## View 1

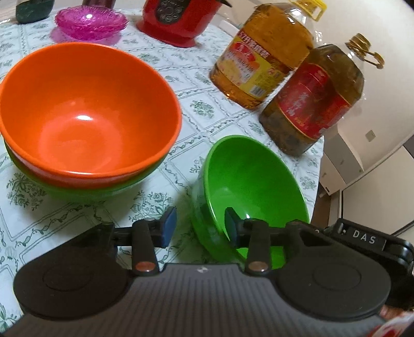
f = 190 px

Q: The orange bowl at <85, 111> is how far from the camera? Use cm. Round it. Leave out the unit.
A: 18
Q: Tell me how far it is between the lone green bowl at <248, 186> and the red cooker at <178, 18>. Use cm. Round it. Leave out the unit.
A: 46
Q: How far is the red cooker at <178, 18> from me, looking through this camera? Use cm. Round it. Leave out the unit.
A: 40
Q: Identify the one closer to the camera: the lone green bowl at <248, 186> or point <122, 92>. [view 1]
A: point <122, 92>
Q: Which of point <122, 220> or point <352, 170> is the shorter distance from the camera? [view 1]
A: point <122, 220>
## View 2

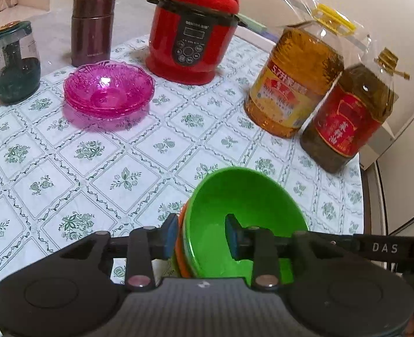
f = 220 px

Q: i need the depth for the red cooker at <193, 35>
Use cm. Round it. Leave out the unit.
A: 42
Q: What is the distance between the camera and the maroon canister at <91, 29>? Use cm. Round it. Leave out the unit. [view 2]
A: 39
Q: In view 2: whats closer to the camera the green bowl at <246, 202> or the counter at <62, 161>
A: green bowl
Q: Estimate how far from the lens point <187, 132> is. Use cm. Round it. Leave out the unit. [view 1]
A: 29
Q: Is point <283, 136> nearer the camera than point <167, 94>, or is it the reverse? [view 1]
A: point <167, 94>
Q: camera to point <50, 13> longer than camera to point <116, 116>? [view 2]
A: Yes.
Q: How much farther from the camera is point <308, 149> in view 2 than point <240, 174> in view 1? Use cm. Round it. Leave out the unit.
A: 31
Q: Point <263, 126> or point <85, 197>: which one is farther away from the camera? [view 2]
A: point <263, 126>
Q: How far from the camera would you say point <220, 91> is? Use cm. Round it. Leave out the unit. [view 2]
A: 57
